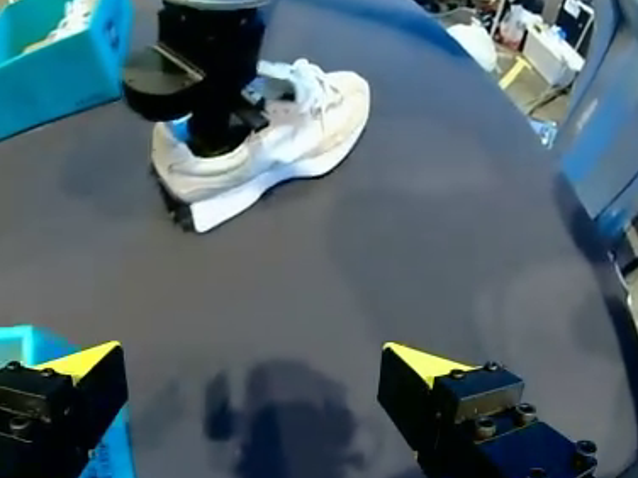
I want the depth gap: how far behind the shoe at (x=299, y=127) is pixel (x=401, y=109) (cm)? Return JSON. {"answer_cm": 13.5}
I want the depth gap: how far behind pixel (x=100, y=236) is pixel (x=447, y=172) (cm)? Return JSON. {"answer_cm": 7.8}
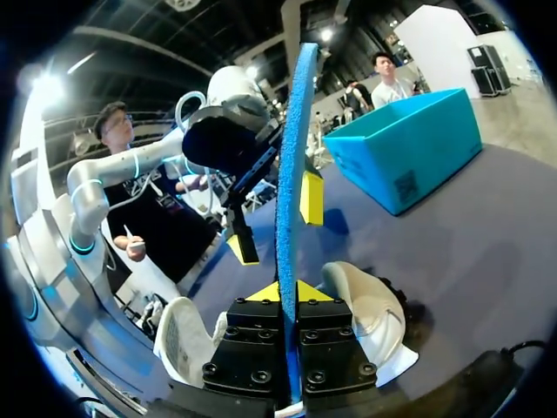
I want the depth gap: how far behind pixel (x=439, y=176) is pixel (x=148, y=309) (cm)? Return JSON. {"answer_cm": 114.1}
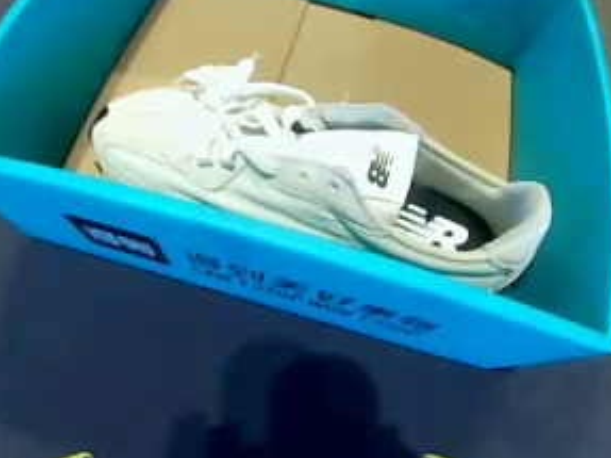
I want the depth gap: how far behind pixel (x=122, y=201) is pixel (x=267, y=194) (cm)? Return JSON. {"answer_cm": 5.9}
